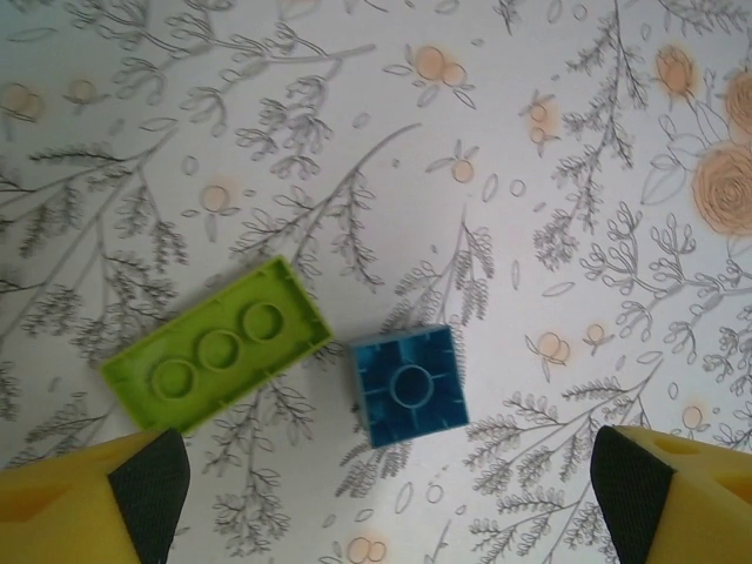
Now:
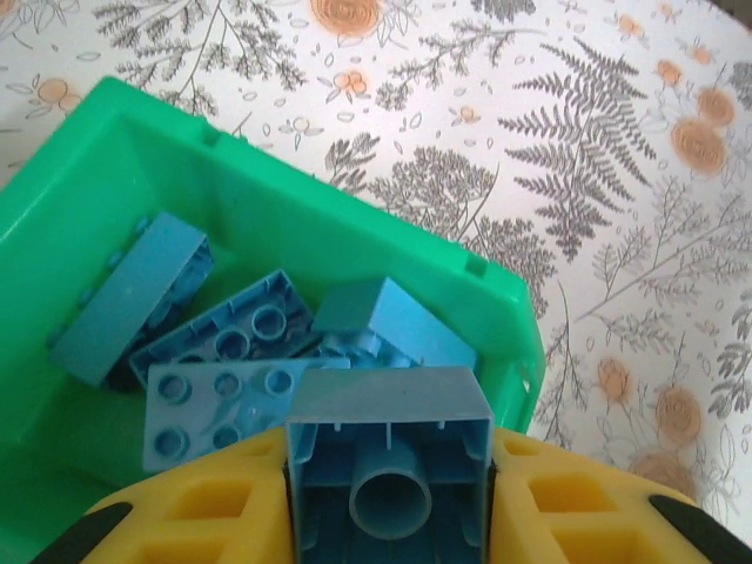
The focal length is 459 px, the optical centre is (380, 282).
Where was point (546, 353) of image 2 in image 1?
out of view
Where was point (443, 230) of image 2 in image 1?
out of view
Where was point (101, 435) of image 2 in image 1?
out of view
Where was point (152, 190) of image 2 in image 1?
out of view
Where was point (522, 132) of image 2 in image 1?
out of view
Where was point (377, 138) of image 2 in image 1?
out of view
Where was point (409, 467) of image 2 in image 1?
moved
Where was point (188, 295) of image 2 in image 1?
out of view
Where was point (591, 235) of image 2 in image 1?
out of view
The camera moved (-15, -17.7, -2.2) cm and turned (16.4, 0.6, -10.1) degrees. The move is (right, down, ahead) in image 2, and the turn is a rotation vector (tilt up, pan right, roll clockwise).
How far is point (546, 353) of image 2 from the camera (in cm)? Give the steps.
Same point in image 1: out of view, so can't triangulate
Depth ≈ 22.5 cm
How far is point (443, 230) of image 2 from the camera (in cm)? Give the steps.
Same point in image 1: out of view, so can't triangulate
Depth ≈ 23.3 cm
